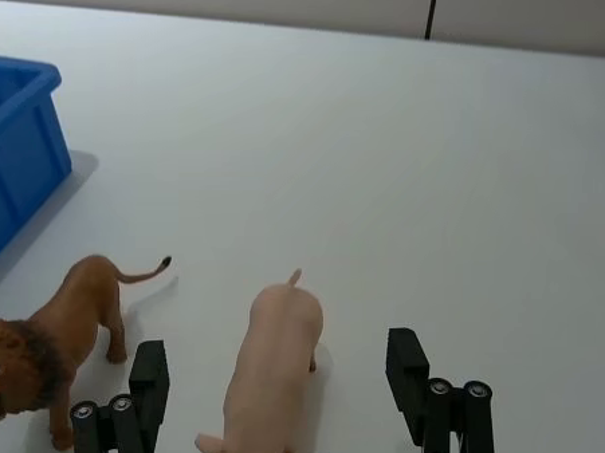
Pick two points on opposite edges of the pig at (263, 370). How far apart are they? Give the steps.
Actual span ~ 2.9 cm
Edge pixels: (236, 359), (307, 388)
Span in pixels = sqrt((307 - 236)**2 + (388 - 359)**2) = 77 px
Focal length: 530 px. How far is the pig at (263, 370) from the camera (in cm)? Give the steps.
Distance from the camera = focal length * actual span / span in pixels = 530 * 2.9 / 77 = 20.0 cm
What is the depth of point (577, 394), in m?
0.227
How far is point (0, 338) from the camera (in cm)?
17.3
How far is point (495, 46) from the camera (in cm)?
48.4
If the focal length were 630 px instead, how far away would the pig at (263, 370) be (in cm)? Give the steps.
Distance from the camera = focal length * actual span / span in pixels = 630 * 2.9 / 77 = 23.7 cm
